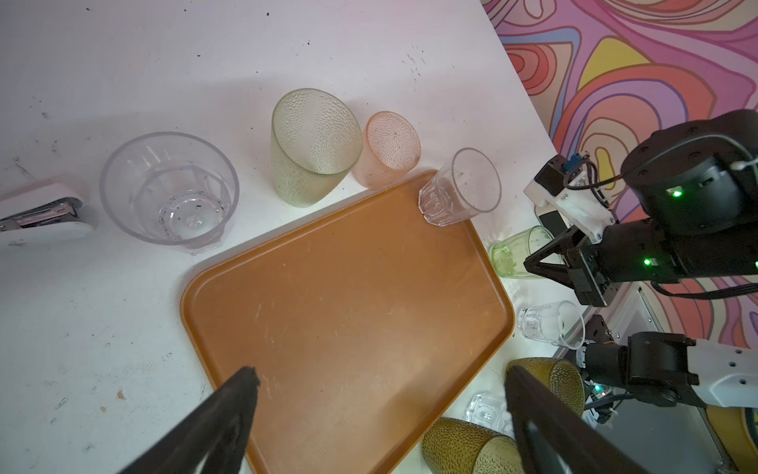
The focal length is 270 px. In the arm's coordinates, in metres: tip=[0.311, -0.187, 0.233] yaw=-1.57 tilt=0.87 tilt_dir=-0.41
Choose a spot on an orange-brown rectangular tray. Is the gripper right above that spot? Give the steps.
Orange-brown rectangular tray: at (364, 310)
Spot straight below the gripper: (290, 346)
Error right in the picture: about 0.083 m
Error up in the picture: about 0.036 m
Picture right, in the arm's axes = (cos(yaw), sin(yaw)) = (cos(-1.57), sin(-1.57)) = (0.001, -1.000)
Picture up, in the arm's axes = (-sin(yaw), cos(yaw)) = (1.000, 0.001)
Move = error right * picture right + error up * picture up = 0.083 * (0.001, -1.000) + 0.036 * (1.000, 0.001) = (0.036, -0.083) m
New position = tip + move = (0.311, -0.187) + (0.036, -0.083) = (0.347, -0.270) m
Distance to move = sqrt(0.036^2 + (-0.083)^2) = 0.090 m
Lined up (within 0.02 m)? 0.090 >= 0.02, so no
